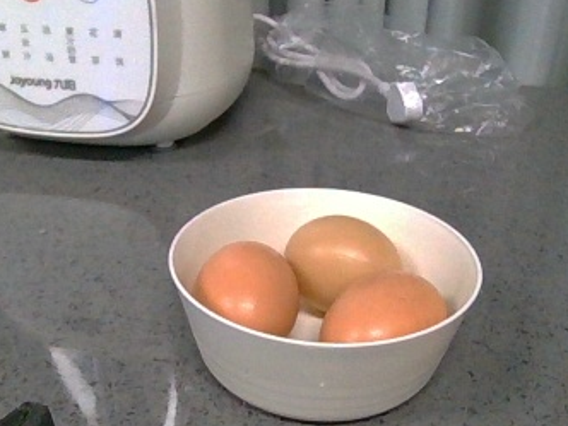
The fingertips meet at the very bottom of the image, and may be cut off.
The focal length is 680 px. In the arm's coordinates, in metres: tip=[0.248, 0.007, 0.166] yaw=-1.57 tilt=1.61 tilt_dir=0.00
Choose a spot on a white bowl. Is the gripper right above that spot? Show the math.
White bowl: at (324, 368)
Going straight down, the gripper lands: below the picture
Gap right in the picture ≈ 0.010 m
Gap up in the picture ≈ 0.103 m
Picture right, in the arm's axes = (cos(yaw), sin(yaw)) = (cos(-1.57), sin(-1.57)) = (0.001, -1.000)
Picture up, in the arm's axes = (-sin(yaw), cos(yaw)) = (1.000, 0.001)
Move = gap right × picture right + gap up × picture up = 0.010 × (0.001, -1.000) + 0.103 × (1.000, 0.001) = (0.103, -0.010) m
Goal = tip + move = (0.248, 0.007) + (0.103, -0.010) = (0.351, -0.003) m
Length of the move = √(0.103² + (-0.010)²) = 0.103 m
Lined up (within 0.02 m)? 0.103 ≥ 0.02, so no
